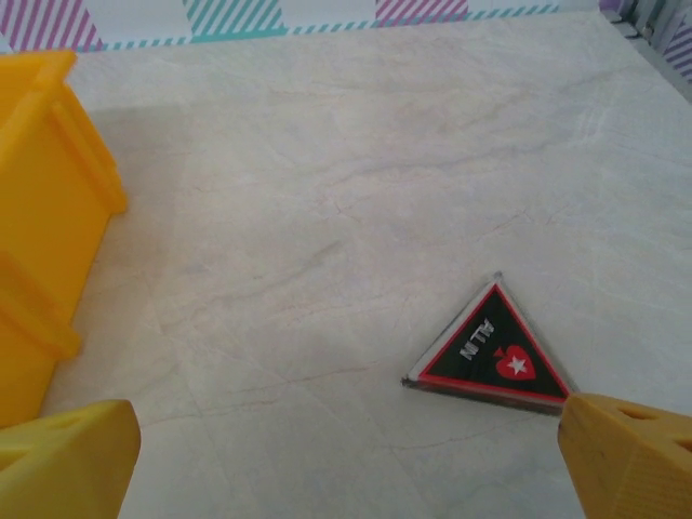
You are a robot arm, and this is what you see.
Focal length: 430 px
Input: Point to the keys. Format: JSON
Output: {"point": null}
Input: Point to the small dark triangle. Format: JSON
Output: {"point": [491, 351]}
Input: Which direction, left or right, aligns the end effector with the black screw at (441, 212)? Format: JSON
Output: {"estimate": null}
